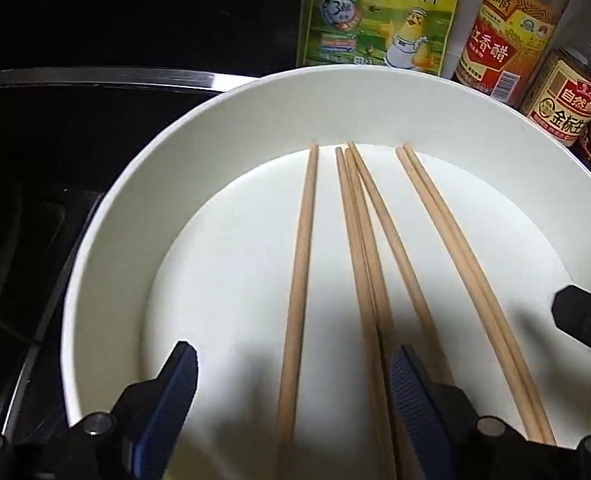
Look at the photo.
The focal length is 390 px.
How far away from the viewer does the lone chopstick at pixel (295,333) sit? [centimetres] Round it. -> Around 18 centimetres.
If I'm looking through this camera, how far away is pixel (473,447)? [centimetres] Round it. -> It's roughly 7 centimetres from the lens.
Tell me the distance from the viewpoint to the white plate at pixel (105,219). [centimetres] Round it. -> That's 14 centimetres.
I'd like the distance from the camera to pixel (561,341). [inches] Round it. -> I'd say 7 inches.
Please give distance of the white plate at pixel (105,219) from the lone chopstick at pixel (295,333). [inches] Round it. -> Around 4 inches, point to point.
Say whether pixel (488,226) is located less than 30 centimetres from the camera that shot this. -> yes
